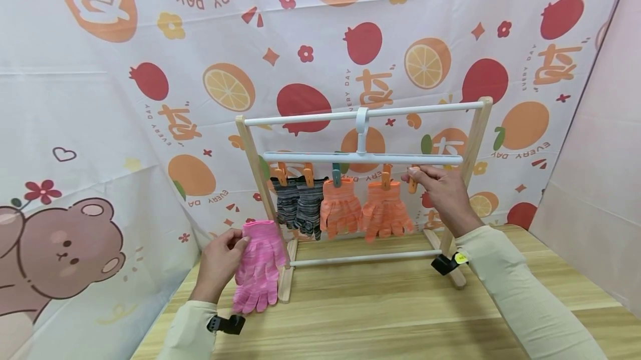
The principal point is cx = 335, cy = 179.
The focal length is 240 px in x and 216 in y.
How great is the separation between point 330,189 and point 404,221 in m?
0.19

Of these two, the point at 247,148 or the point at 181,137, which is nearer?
the point at 247,148

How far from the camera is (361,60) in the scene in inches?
18.59

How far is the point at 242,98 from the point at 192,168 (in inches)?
9.33

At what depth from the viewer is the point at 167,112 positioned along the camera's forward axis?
0.51 m

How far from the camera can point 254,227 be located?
0.48 metres

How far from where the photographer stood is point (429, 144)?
1.944ft

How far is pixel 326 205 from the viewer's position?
1.656ft

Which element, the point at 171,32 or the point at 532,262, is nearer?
the point at 171,32

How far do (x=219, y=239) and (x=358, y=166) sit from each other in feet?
1.16

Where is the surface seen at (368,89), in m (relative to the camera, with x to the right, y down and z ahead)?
(0.069, -0.212, 0.499)

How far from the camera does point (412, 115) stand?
0.54 m

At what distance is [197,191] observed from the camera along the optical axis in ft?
2.01

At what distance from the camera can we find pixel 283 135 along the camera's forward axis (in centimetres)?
54.2

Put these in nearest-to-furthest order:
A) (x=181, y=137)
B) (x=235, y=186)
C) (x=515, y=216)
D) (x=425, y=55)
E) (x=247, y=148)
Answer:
1. (x=247, y=148)
2. (x=425, y=55)
3. (x=181, y=137)
4. (x=235, y=186)
5. (x=515, y=216)

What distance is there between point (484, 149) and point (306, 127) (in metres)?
0.48

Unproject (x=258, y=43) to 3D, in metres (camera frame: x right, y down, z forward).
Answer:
(-0.142, -0.279, 0.436)

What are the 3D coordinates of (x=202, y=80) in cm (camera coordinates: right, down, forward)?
(-26.6, -22.1, 47.4)

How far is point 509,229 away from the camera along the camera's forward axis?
28.87 inches

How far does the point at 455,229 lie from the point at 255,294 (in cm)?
48.1

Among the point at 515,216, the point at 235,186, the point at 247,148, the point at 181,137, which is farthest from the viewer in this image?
the point at 515,216

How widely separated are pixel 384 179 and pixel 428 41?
0.32 meters
